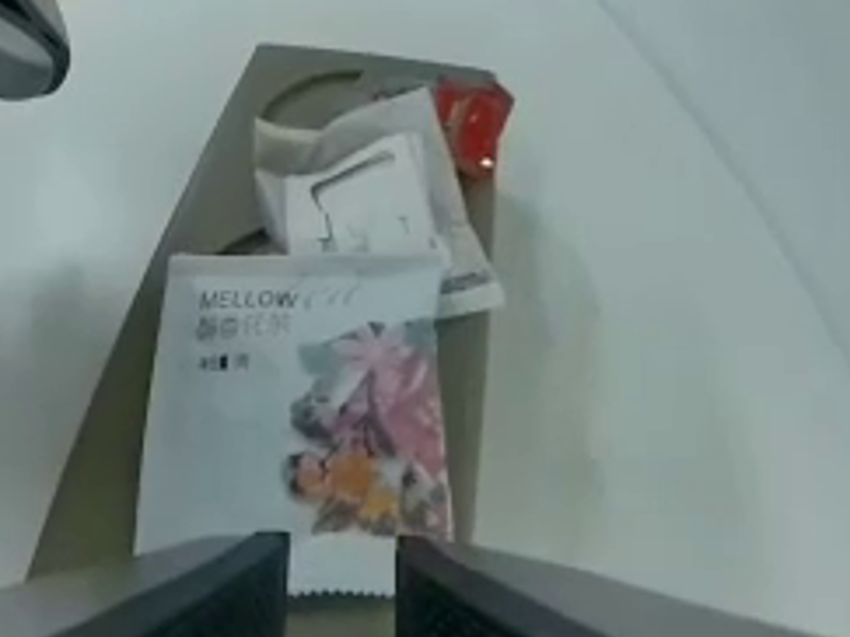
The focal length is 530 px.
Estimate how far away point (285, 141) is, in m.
0.182
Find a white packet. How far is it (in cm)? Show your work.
Position in the image: (292, 386)
Endpoints: (293, 260), (293, 589)
Span in the image = 589 - 260 = 329 px
True span ≈ 9.3 cm
Distance = focal length * true span / span in the image = 530 * 9.3 / 329 = 15.0 cm
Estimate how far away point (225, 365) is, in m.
0.148
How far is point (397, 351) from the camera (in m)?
0.145
